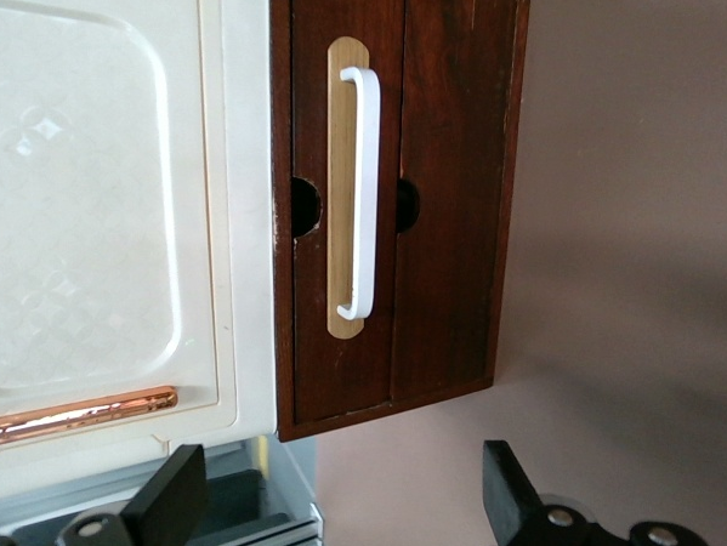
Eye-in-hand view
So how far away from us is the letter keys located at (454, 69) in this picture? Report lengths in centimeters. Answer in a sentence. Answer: I can't see the letter keys here.
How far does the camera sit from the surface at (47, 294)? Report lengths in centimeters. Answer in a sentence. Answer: The surface at (47, 294) has a depth from the camera of 26.5 cm.
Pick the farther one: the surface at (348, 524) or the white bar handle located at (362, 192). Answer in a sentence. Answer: Depth comparison of the surface at (348, 524) and the white bar handle located at (362, 192): the farther is the surface at (348, 524).
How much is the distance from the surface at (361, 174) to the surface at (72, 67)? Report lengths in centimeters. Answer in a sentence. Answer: From the surface at (361, 174) to the surface at (72, 67) it is 16.3 cm.
